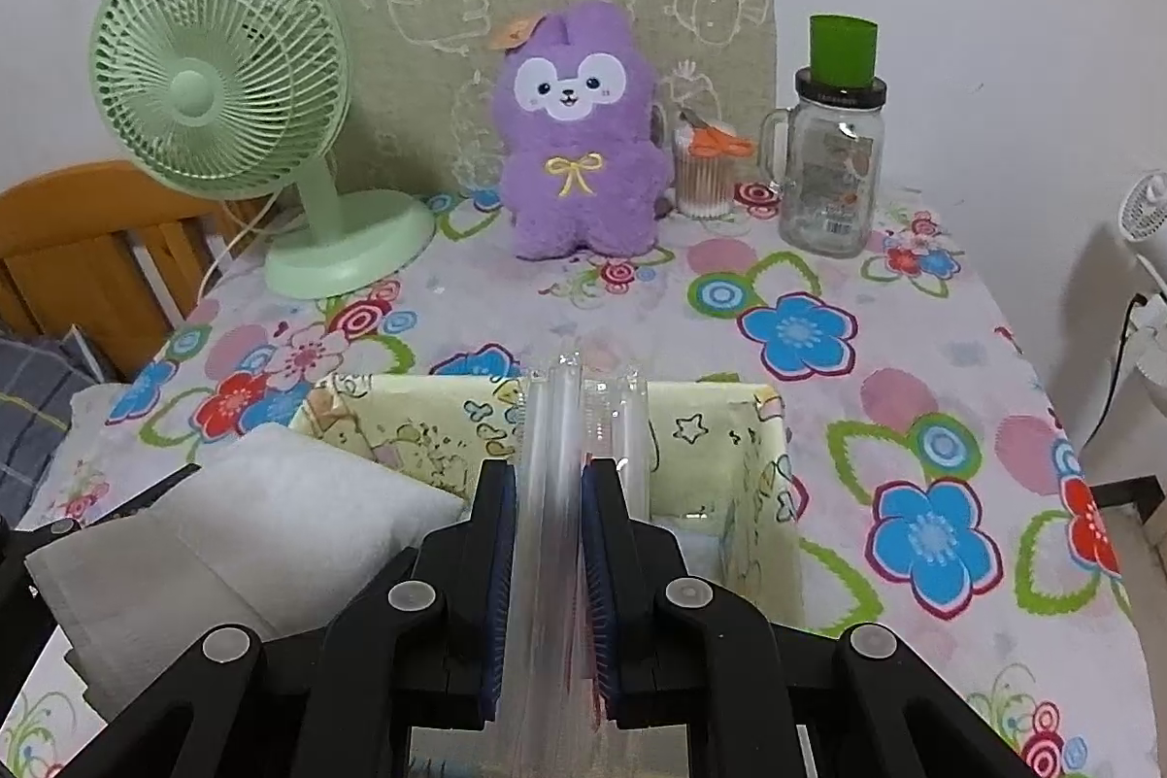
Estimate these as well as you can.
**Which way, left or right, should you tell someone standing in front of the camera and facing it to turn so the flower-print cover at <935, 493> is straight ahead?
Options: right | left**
left

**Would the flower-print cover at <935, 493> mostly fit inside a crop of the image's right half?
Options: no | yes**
yes

